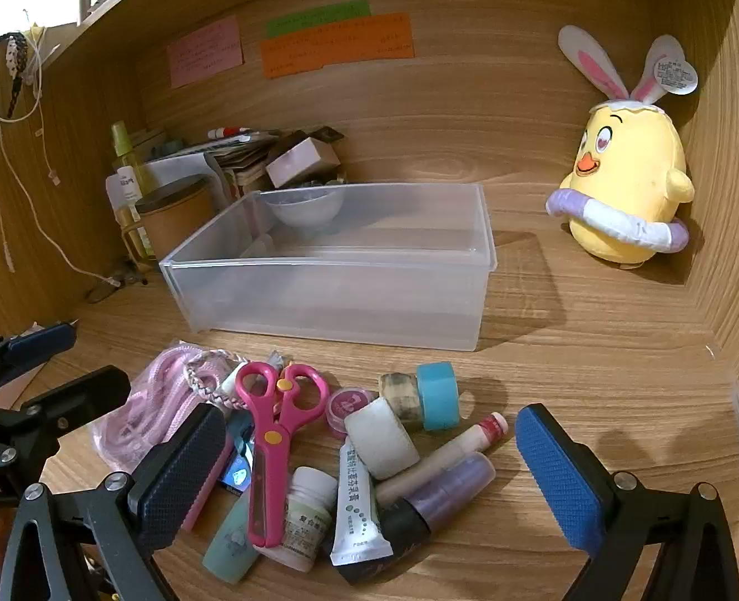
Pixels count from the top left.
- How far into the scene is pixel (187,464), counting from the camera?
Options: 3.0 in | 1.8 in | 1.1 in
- 3.0 in
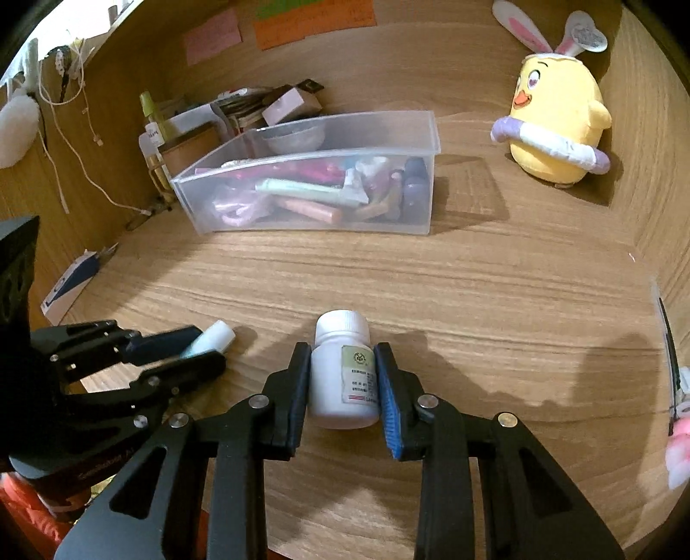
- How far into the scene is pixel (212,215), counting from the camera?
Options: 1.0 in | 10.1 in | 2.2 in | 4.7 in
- 10.1 in
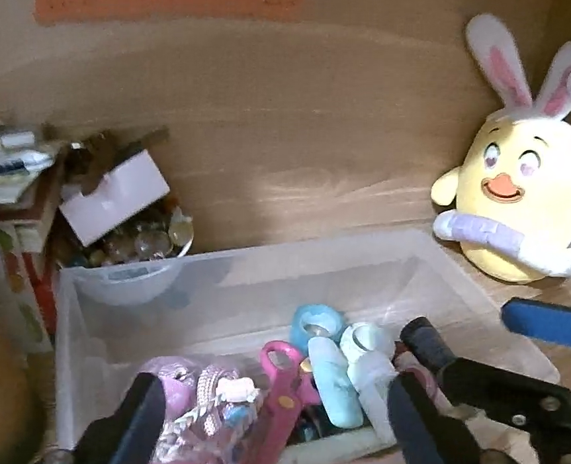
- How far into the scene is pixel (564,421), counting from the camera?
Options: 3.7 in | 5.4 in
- 3.7 in
